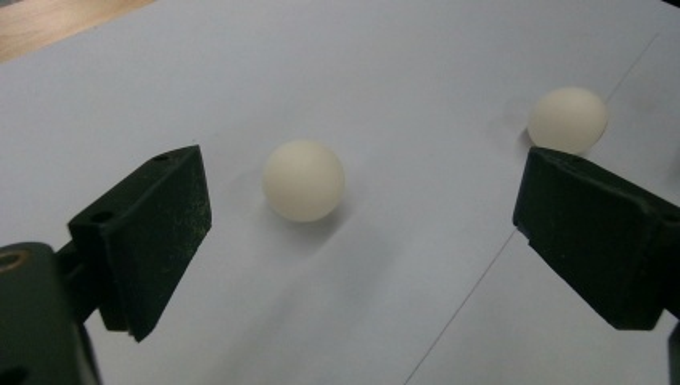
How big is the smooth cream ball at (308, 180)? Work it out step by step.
Real span ~ 3.7 cm
Edge pixels: (263, 180), (344, 180)
Span in pixels = 344 - 263 = 81 px
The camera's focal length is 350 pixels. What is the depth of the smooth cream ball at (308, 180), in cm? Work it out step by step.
Depth = focal length * real span / span in pixels = 350 * 3.7 / 81 = 16.0 cm
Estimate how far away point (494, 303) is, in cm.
16.6
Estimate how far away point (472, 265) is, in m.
0.18
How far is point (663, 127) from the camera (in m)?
0.24
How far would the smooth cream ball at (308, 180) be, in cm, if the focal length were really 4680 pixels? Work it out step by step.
Depth = focal length * real span / span in pixels = 4680 * 3.7 / 81 = 213.8 cm
